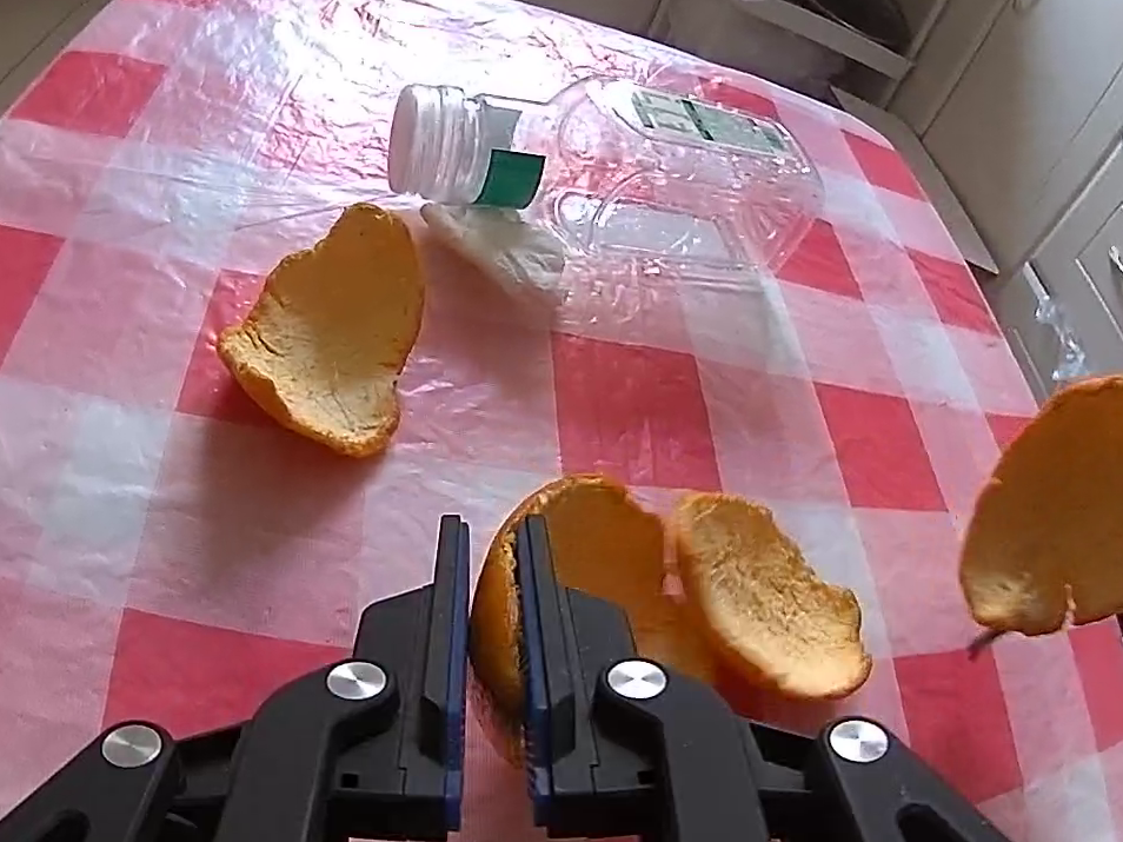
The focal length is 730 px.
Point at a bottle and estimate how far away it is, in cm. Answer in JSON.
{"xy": [605, 133], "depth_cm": 23.2}
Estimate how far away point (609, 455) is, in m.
0.213
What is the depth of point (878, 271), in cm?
32.8
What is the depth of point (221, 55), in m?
0.291
